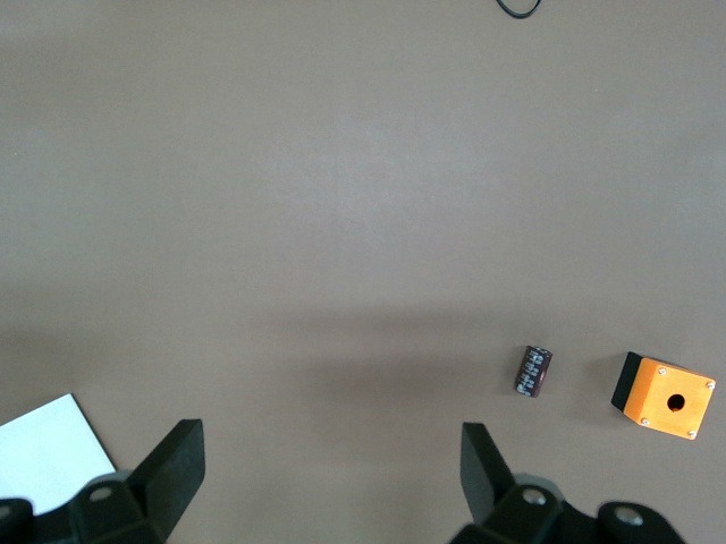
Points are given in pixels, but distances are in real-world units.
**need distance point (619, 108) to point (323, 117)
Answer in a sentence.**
Point (619, 108) and point (323, 117) are 37.4 cm apart.

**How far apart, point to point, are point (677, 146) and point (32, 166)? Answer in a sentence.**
A string stretched from point (677, 146) to point (32, 166) would measure 84.3 cm.

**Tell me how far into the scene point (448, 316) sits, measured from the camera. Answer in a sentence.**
From where the picture was taken, point (448, 316) is about 58.1 cm away.

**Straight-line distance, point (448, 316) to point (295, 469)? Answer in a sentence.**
The distance from point (448, 316) to point (295, 469) is 30.2 cm.

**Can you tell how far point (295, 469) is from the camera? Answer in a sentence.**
The camera is separated from point (295, 469) by 61.1 cm.

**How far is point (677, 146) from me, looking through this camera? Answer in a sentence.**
In camera coordinates, point (677, 146) has a depth of 54.9 cm.

